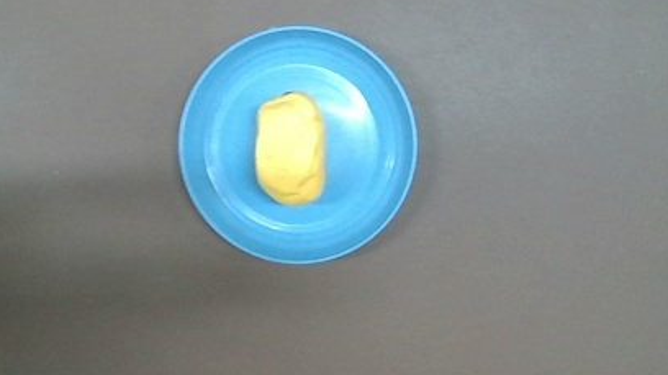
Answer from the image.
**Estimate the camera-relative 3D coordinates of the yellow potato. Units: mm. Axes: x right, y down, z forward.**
-15, -35, 497

